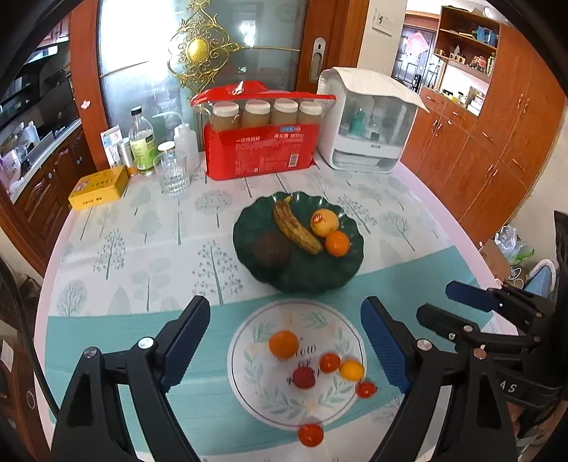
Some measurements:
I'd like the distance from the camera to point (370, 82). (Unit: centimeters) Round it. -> Estimated at 40 centimeters.
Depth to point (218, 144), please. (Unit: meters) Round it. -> It's about 0.42 meters away.
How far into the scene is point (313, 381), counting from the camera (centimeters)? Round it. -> About 24 centimeters.
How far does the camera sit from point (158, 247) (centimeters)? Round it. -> Its depth is about 37 centimeters.
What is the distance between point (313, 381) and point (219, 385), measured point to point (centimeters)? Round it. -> approx 13 centimeters
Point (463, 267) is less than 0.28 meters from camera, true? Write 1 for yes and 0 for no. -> 0
